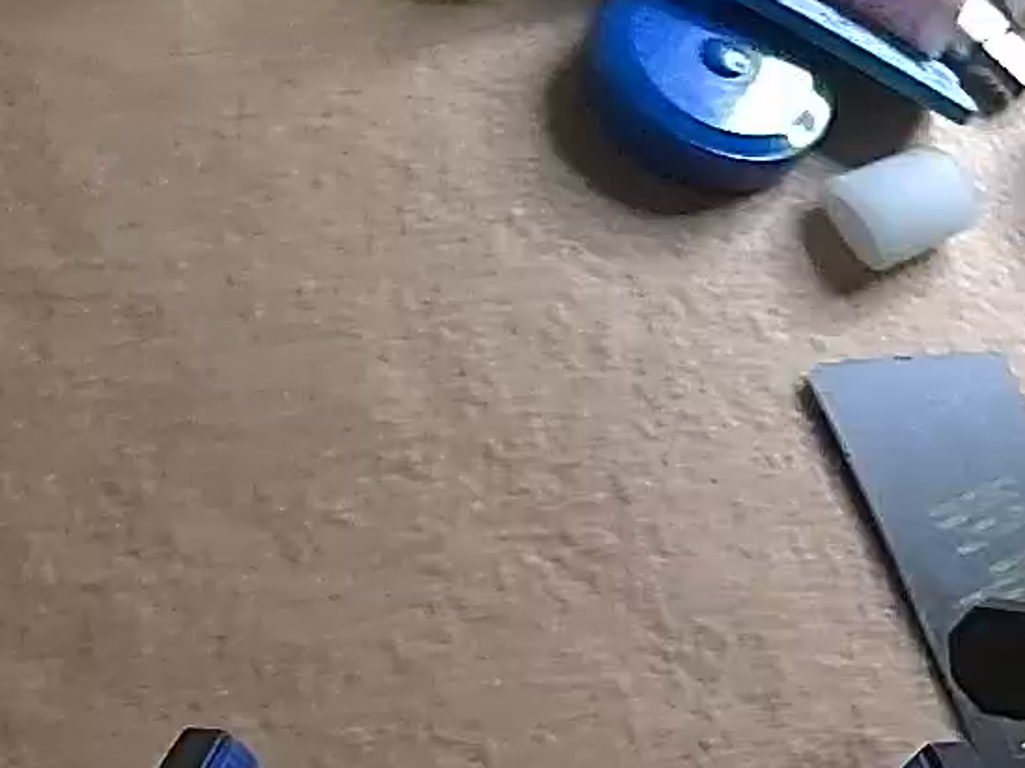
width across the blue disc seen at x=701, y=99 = 5 centimetres
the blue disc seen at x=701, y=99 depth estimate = 21 centimetres
